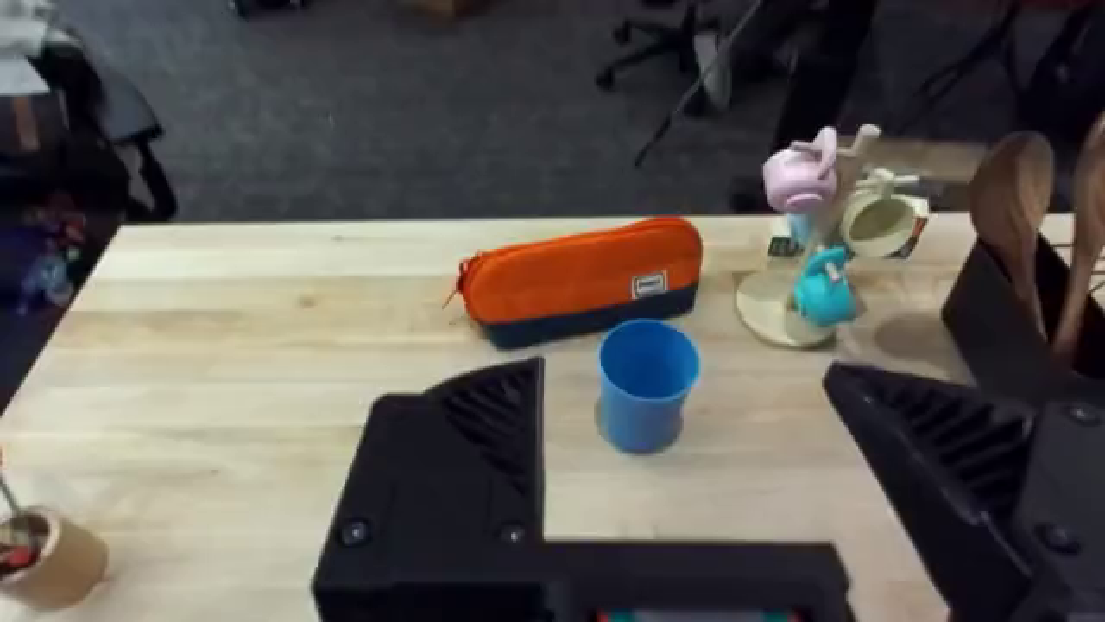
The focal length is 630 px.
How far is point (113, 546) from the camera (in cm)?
48.0
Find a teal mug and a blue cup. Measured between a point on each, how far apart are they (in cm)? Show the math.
Teal mug: at (826, 304), depth ~ 54.6 cm
Blue cup: at (646, 353), depth ~ 52.1 cm
Offset in the image plane ~ 16.5 cm
Depth offset = 54.6 - 52.1 = 2.5 cm
Distance = sqrt(offset in the image plane**2 + depth offset**2) = sqrt(16.5**2 + 2.5**2) = 16.7 cm
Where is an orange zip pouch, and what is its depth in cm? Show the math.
Position in the image: (546, 291)
Edge pixels: (467, 306), (702, 258)
Size in the image = sqrt((702 - 467)**2 + (306 - 258)**2) = 240 px
Actual size ~ 22.6 cm
Distance from the camera = focal length * actual size / size in the image = 630 * 22.6 / 240 = 59.3 cm
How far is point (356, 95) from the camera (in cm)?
241.0
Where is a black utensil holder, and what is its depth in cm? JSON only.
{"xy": [1019, 370], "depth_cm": 48.6}
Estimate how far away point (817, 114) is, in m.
1.678
